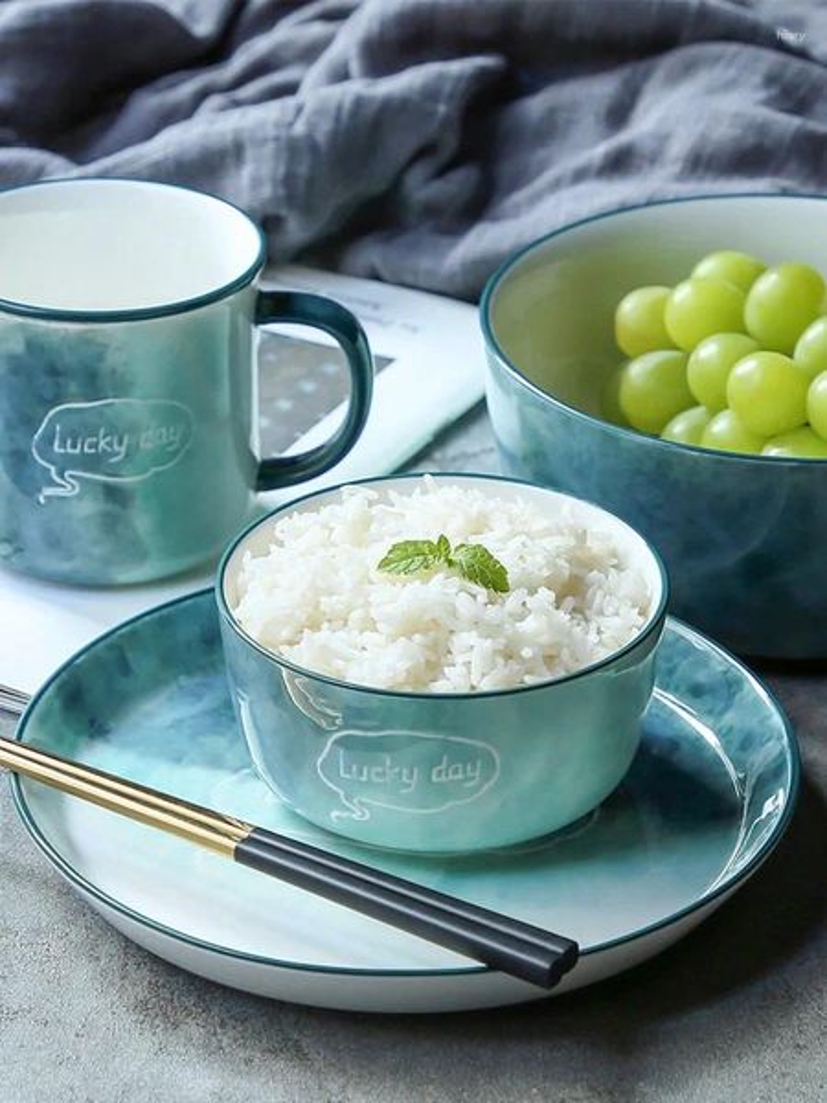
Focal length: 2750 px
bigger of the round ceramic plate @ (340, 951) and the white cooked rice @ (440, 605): The round ceramic plate
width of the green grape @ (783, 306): 2 cm
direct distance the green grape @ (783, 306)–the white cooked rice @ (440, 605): 21 cm
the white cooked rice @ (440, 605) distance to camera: 67 cm
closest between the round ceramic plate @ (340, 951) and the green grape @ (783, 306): The round ceramic plate
